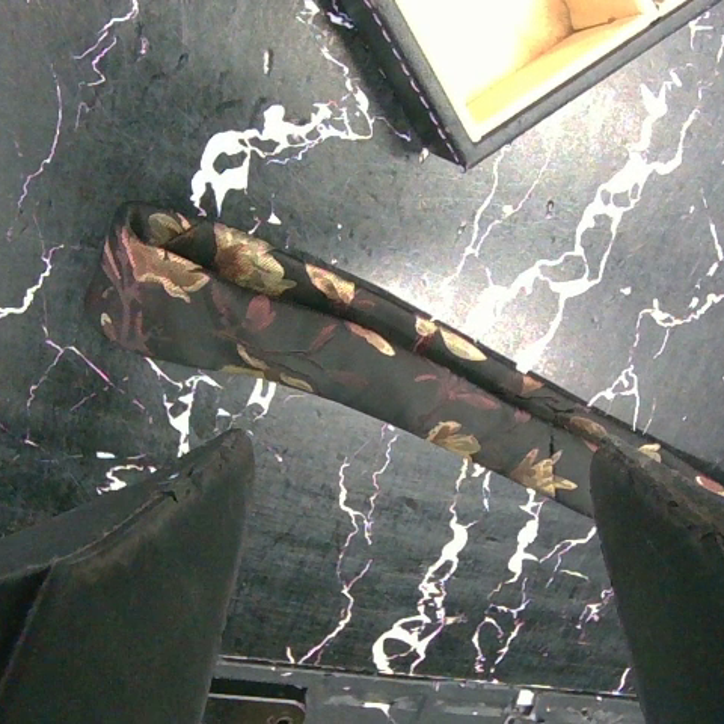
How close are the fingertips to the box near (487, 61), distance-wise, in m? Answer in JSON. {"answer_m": 0.134}
